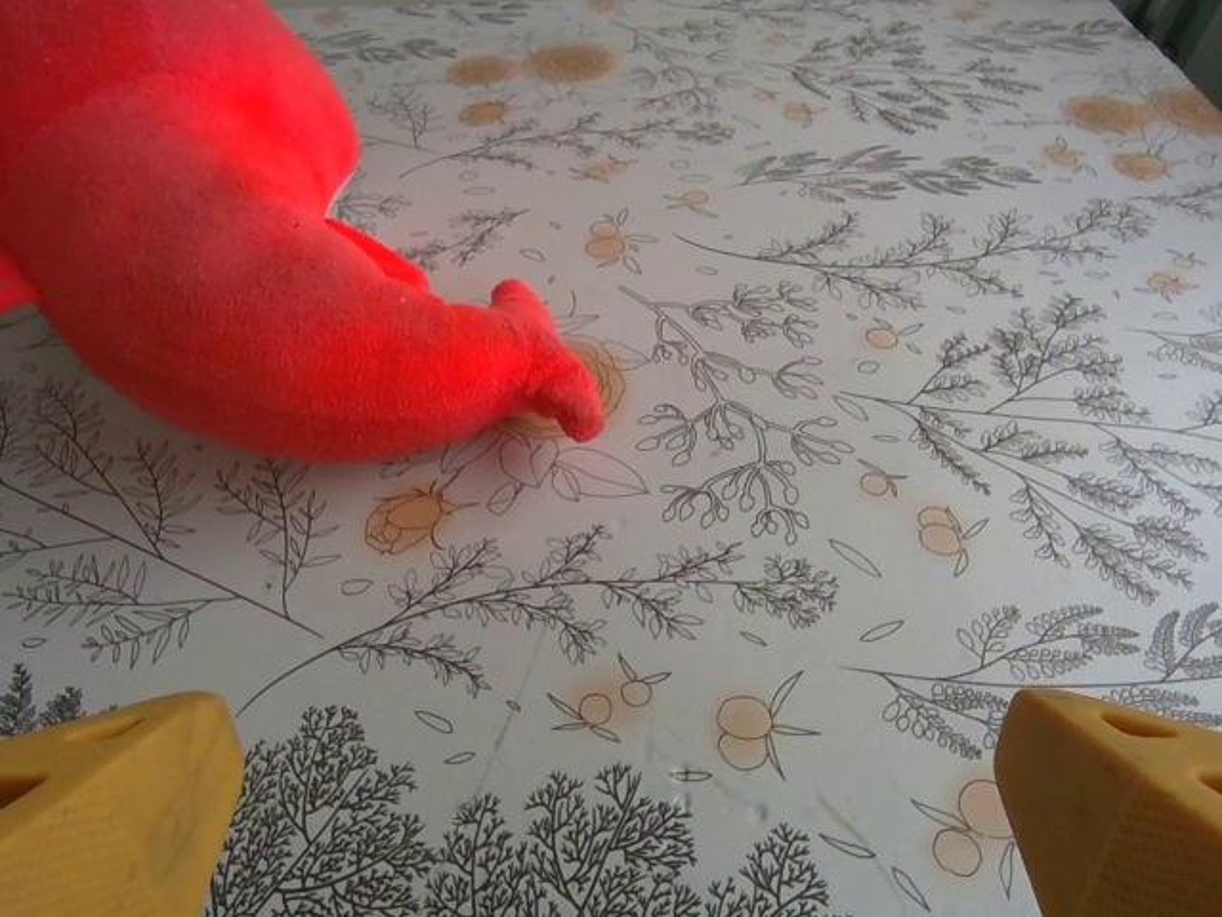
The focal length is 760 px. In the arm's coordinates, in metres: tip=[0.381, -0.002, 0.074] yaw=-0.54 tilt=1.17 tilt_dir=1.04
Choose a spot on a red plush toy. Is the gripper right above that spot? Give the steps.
Red plush toy: pixel (180, 151)
Going straight down, the gripper lands at: (628, 850)
Offset right in the image ≈ -0.097 m
Offset up in the image ≈ 0.129 m
Image right, in the arm's axes = (cos(yaw), sin(yaw)) = (cos(-0.54), sin(-0.54)) = (0.858, -0.514)
Image up, in the arm's axes = (-sin(yaw), cos(yaw)) = (0.514, 0.858)
Move = offset right * image right + offset up * image up = -0.097 * (0.858, -0.514) + 0.129 * (0.514, 0.858) = (-0.017, 0.161) m
Target = tip + move = (0.381, -0.002) + (-0.017, 0.161) = (0.364, 0.159) m
Distance to move = sqrt((-0.017)^2 + 0.161^2) = 0.162 m
Lined up (within 0.02 m)? 0.162 >= 0.02, so no
